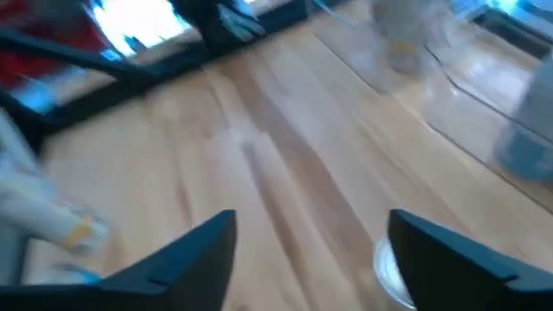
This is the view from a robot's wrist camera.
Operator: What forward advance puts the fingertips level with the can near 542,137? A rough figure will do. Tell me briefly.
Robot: Looks like 156 millimeters.
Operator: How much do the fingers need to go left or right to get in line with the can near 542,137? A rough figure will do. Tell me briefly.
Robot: 206 millimeters right to line up with the can near 542,137.
